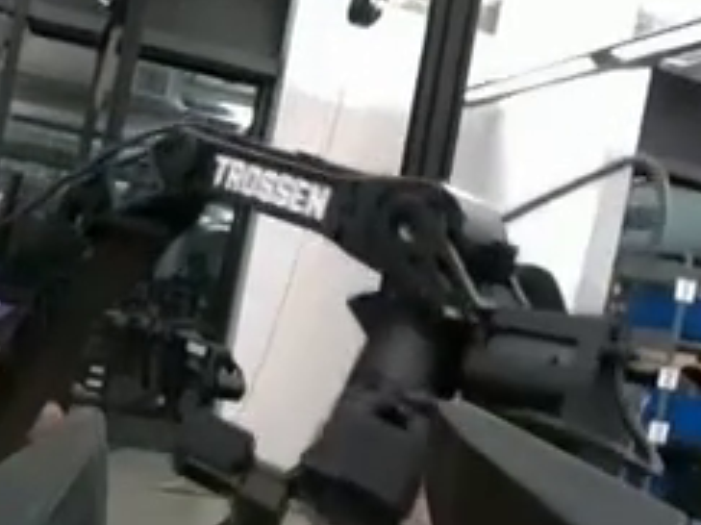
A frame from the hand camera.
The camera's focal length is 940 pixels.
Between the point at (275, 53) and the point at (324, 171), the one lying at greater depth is the point at (275, 53).
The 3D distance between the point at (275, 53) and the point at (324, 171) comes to 4.87 m.
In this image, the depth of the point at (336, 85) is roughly 5.13 m.
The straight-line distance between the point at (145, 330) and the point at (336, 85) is 2.75 m.
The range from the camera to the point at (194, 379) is 2.31 m.
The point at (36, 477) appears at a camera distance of 0.08 m.
